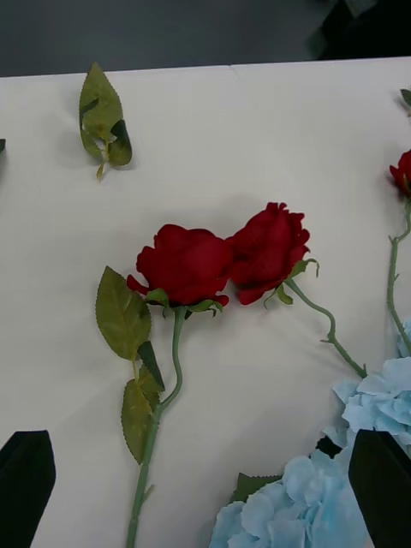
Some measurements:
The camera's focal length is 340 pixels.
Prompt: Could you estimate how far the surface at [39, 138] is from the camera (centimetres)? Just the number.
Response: 30.5

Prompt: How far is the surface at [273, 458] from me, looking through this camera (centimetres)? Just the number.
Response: 29.1

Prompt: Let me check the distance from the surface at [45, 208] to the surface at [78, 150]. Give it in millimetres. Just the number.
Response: 69

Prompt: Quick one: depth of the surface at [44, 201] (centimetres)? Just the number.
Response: 28.8

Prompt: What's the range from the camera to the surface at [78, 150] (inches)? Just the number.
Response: 12.4

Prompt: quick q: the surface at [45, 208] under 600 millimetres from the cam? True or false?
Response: True

